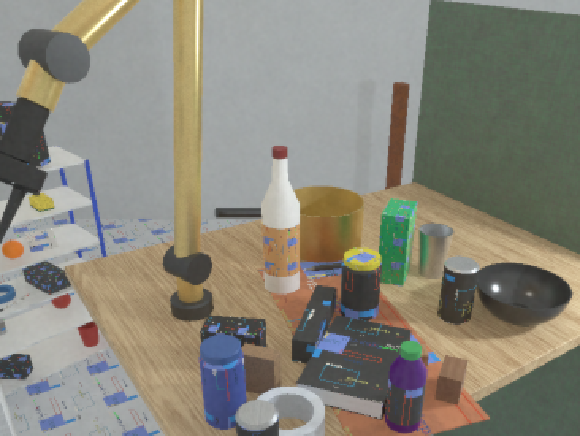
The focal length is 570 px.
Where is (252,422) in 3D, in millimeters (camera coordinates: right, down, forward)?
(-45, 246, 671)

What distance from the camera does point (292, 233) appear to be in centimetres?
115.3

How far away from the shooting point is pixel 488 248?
1397 millimetres

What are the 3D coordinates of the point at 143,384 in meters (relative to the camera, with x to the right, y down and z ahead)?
(-0.242, 0.276, 0.943)

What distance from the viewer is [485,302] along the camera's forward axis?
1.068 meters

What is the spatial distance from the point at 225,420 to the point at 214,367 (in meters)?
0.098

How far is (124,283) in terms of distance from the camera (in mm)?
1254

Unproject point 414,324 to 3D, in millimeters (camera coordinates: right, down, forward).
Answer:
(243, 208, 1092)

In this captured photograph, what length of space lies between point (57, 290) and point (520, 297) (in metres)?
1.830

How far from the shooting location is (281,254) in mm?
1163

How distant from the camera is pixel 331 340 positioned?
0.988 metres

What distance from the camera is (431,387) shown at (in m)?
0.915

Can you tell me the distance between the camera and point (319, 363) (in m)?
0.927

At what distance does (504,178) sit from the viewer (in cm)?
152.0
